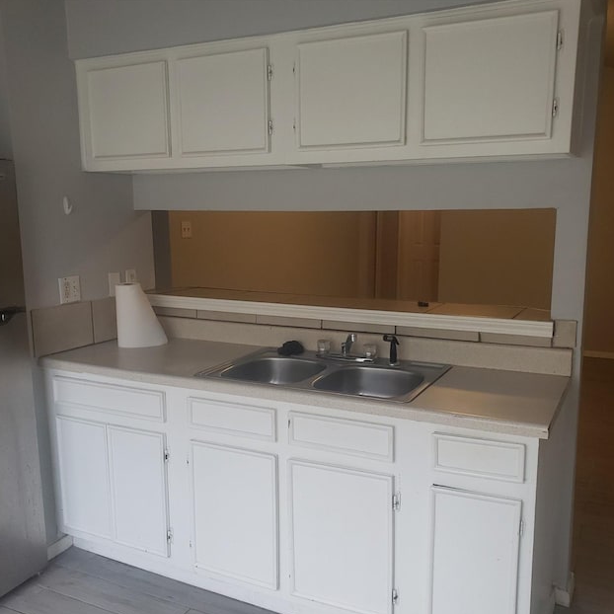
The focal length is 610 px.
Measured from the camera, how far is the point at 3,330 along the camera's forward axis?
2244 mm

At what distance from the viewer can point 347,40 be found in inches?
80.3

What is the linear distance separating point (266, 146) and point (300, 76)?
27 cm

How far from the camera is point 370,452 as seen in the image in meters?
1.93

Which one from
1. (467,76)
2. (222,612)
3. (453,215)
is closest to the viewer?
(467,76)

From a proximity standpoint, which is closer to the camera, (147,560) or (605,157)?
(147,560)

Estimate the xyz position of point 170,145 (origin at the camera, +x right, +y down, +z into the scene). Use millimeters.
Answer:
(-536, -633, 2412)

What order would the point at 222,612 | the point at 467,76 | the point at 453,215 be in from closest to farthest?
1. the point at 467,76
2. the point at 222,612
3. the point at 453,215

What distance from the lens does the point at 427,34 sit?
193cm

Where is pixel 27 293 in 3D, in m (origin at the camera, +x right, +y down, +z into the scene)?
(-1.10, -0.05, 2.42)

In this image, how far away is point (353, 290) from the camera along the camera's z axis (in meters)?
6.04

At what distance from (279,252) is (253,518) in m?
2.80

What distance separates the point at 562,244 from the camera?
2082 millimetres

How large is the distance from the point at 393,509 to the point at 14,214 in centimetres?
170

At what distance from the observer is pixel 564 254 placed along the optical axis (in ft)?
6.84

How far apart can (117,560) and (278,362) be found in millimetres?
1074

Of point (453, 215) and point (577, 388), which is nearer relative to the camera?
point (577, 388)

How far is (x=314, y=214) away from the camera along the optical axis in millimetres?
5355

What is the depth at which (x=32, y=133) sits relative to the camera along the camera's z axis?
2.40 meters

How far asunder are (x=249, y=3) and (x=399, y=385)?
58.4 inches

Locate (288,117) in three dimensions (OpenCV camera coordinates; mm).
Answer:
(-65, -672, 2185)

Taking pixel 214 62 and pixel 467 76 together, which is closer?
pixel 467 76

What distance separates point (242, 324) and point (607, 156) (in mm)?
4428
